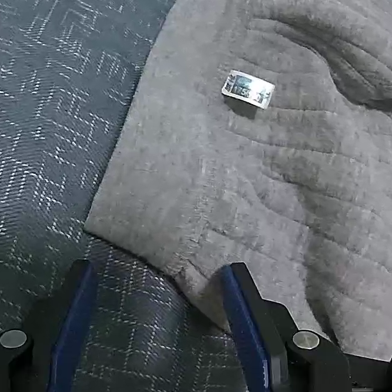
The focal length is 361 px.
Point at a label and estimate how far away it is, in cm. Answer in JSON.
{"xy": [247, 90], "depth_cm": 16.2}
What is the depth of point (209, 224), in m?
0.14
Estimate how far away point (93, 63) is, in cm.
15.7
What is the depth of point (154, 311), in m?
0.13
